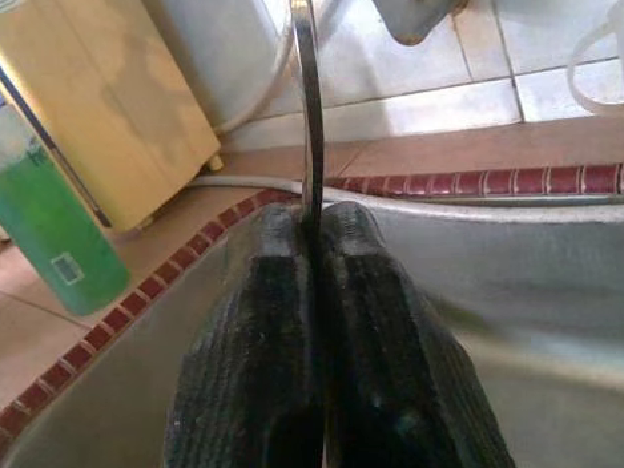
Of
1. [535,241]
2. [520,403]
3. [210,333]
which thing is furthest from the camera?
[520,403]

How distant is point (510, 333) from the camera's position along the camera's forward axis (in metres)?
0.420

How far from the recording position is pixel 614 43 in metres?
0.331

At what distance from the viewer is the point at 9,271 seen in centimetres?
60.5

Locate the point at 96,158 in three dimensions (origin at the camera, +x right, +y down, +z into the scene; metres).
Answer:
(-0.190, -0.066, 0.456)

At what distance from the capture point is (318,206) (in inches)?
3.57

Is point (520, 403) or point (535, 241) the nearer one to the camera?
point (535, 241)

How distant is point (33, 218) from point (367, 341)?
390 millimetres

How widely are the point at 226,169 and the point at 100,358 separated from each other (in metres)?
0.244

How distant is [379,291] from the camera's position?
0.070 meters

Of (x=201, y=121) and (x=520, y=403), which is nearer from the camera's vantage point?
(x=520, y=403)

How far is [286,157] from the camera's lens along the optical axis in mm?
533

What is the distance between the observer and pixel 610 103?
353 millimetres

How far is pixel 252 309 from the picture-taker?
0.214 ft

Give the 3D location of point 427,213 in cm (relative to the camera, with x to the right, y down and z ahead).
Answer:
(7.9, -1.5, 37.3)

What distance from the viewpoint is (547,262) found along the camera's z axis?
35.8 cm

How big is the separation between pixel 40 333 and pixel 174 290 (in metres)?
0.120

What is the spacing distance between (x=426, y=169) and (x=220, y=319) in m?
0.357

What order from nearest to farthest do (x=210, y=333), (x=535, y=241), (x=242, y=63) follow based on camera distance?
(x=210, y=333), (x=535, y=241), (x=242, y=63)

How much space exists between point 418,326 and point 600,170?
297 millimetres

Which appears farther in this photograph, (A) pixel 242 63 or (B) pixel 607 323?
(A) pixel 242 63

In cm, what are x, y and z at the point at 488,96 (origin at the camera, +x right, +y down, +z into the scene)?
(13.1, -10.2, 40.1)

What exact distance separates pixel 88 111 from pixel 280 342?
17.68 inches
